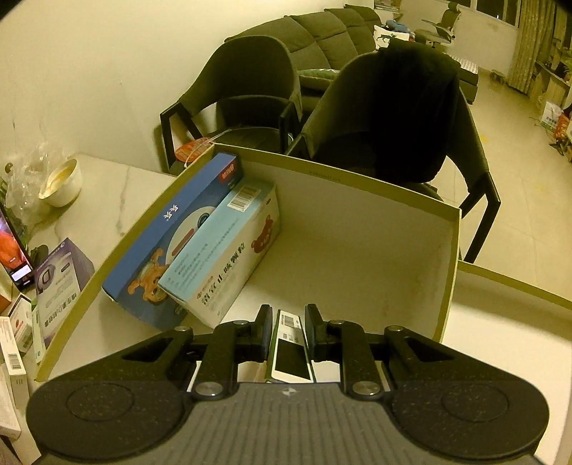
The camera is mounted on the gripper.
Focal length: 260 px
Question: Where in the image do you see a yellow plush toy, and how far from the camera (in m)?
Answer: no yellow plush toy visible

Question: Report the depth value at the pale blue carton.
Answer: 0.226 meters

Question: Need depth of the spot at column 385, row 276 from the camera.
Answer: 0.267 meters

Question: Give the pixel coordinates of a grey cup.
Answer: not in frame

